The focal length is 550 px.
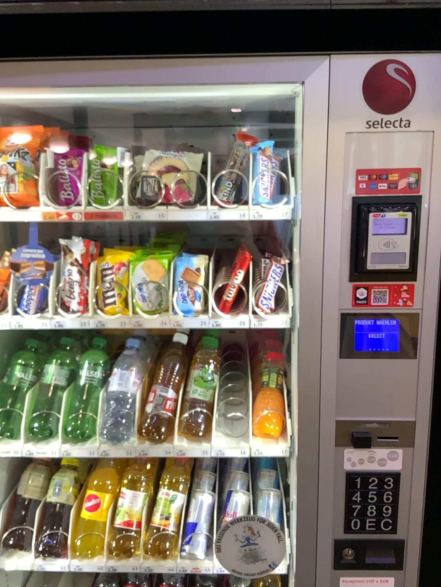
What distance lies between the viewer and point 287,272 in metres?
1.03

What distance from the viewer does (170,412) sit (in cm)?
115

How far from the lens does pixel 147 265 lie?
109cm

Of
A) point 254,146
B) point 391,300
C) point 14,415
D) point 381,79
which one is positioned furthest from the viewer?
point 14,415

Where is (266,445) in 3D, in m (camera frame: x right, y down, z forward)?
(0.09, 0.31, 1.12)

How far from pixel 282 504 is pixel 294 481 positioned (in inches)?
11.9

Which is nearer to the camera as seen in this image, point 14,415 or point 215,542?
point 215,542

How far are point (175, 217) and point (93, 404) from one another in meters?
0.47

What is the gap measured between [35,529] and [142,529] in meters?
0.24

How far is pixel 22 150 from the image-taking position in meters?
1.08

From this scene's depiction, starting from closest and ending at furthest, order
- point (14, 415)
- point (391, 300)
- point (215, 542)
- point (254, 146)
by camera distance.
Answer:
point (391, 300), point (254, 146), point (215, 542), point (14, 415)

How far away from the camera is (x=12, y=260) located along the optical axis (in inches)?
42.6

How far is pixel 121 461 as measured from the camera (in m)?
1.25

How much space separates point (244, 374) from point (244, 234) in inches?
15.7

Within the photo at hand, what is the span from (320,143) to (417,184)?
161mm

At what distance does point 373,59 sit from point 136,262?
1.85 ft

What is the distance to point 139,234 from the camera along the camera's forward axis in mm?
1344

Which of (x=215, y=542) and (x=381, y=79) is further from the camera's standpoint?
(x=215, y=542)

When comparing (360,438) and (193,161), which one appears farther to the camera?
(193,161)

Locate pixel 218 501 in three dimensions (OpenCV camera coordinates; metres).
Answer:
(0.00, 0.49, 1.29)

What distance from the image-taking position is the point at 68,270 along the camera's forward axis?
109 centimetres

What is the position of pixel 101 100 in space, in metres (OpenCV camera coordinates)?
(-0.22, -0.36, 1.02)

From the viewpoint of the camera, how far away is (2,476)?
125 cm
